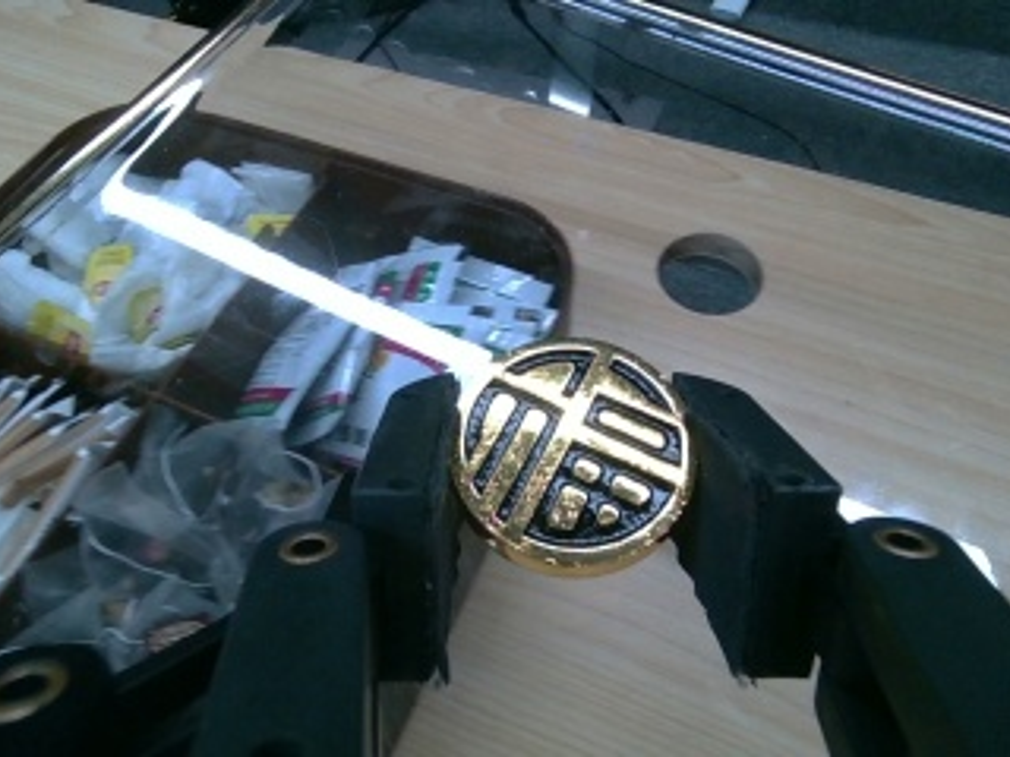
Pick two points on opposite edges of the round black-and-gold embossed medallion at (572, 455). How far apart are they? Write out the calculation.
Real size ~ 3.1 cm
Edges: (572, 342), (572, 572)
Size in the image = 572 - 342 = 230 px
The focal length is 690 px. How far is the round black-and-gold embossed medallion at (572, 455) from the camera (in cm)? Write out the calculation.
Distance = focal length * real size / size in the image = 690 * 3.1 / 230 = 9.3 cm
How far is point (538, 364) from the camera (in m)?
0.096
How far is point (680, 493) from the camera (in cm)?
8.6
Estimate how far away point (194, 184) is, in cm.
31.4
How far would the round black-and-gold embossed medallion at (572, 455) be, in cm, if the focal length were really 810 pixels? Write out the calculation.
Distance = focal length * real size / size in the image = 810 * 3.1 / 230 = 10.9 cm
